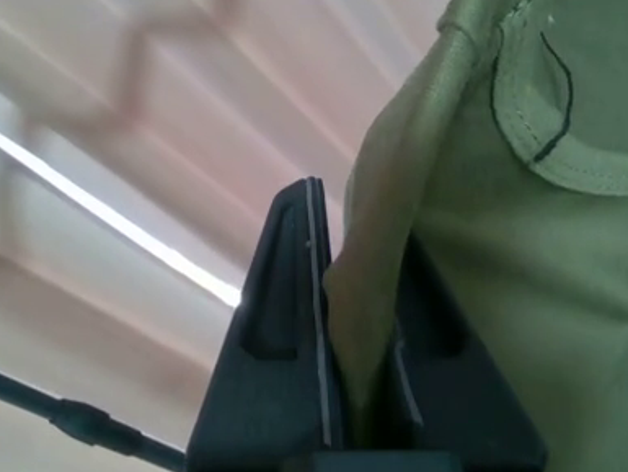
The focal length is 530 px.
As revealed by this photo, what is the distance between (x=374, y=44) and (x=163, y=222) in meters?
0.375

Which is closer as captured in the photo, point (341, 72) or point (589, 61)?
point (589, 61)

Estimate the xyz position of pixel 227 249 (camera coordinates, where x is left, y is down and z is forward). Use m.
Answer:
(0.113, 0.016, 0.691)

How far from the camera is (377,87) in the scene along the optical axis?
2.502 ft

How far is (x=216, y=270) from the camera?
27.05 inches

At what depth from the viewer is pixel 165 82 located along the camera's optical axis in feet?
1.990

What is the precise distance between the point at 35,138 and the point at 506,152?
50.4 cm

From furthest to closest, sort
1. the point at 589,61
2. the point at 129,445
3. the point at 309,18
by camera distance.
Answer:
the point at 309,18, the point at 129,445, the point at 589,61

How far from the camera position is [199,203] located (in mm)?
703

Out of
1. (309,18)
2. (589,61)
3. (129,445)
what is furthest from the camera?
(309,18)

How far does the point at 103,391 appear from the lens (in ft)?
2.295

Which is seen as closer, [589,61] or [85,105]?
[589,61]

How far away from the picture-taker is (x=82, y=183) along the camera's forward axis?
22.06 inches

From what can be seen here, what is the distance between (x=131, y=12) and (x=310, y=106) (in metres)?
0.264

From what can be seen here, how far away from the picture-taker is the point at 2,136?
506 millimetres

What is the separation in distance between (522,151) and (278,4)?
1.895ft

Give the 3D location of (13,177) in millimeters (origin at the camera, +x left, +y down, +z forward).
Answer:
(312, -61, 536)

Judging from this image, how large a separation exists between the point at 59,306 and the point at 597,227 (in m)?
0.650

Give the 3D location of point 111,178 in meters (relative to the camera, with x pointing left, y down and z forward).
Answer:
(0.219, -0.062, 0.564)

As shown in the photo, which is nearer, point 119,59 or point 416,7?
point 119,59

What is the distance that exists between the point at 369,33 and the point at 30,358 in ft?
1.965

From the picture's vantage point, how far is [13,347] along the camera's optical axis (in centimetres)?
61.1

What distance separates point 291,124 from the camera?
717mm
